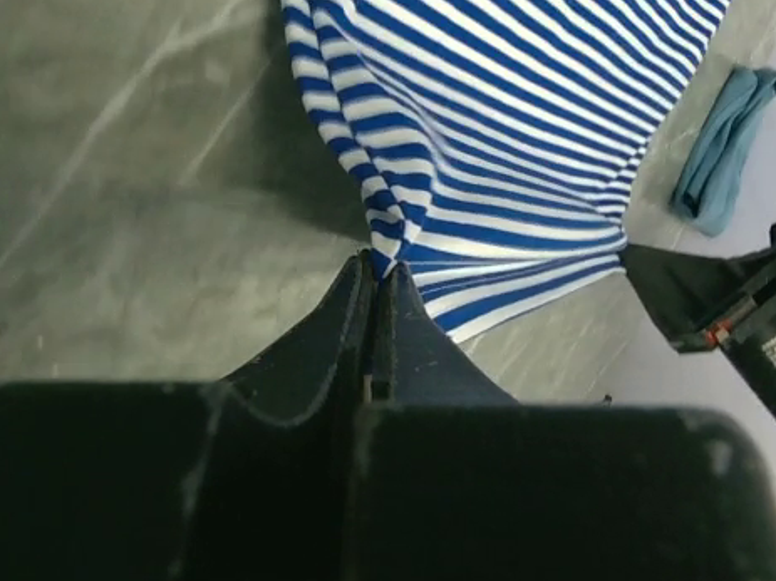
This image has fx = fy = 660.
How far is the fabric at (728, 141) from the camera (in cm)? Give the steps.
True span ≈ 16.9 cm
Edge pixels: (694, 225), (758, 69)
Span in pixels = √((758 − 694)² + (225 − 69)²) = 169 px
Depth = focal length × true span ÷ span in pixels = 660 × 16.9 ÷ 169 = 66.0 cm
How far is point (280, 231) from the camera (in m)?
0.22
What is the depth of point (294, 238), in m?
0.22
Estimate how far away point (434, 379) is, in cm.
8.1
